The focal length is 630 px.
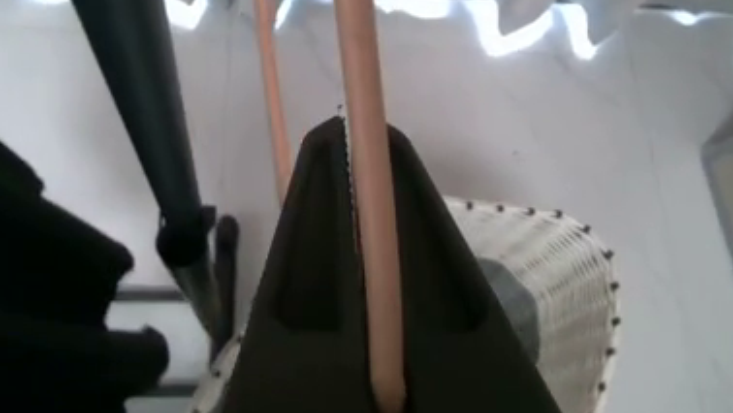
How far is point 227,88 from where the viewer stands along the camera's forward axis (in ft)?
3.726

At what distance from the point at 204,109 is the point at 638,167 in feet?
2.741

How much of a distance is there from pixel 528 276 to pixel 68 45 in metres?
0.885

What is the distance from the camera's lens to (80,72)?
42.88 inches

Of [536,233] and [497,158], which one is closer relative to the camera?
[536,233]

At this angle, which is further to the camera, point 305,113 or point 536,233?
point 305,113

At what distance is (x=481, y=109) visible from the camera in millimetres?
1223

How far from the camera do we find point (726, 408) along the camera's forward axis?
117.8cm

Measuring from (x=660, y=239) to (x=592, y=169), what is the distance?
0.182 metres

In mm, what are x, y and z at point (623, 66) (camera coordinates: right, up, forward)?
(511, 282, 1295)

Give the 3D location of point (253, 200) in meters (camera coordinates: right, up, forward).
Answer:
(-0.200, 0.011, 1.093)

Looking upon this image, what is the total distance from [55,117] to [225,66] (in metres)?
0.321

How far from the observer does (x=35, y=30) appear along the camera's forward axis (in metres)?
1.083

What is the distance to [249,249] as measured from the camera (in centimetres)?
106.9

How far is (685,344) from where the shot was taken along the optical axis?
119.3 cm

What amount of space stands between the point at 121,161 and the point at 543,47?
0.846 m

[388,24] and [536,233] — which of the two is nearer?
[536,233]

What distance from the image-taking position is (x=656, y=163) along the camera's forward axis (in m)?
1.284

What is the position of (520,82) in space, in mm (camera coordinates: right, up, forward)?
(299, 244, 1251)

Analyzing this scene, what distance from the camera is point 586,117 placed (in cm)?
125.8

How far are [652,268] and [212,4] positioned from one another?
960 mm
